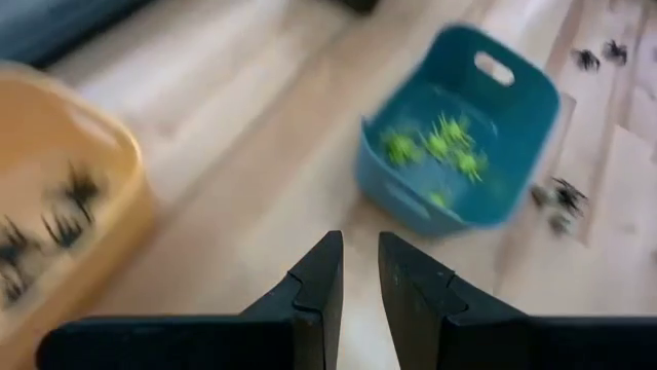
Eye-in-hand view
**Question:** To protect a centred gripper from the orange bin seen at (62, 195), on which side should a bumper pad go, left or right?
**Answer:** left

**Question:** Suppose a camera move to centre the orange bin seen at (62, 195) is too large. Which side of centre will the orange bin seen at (62, 195) end up on, right or left?
**Answer:** right

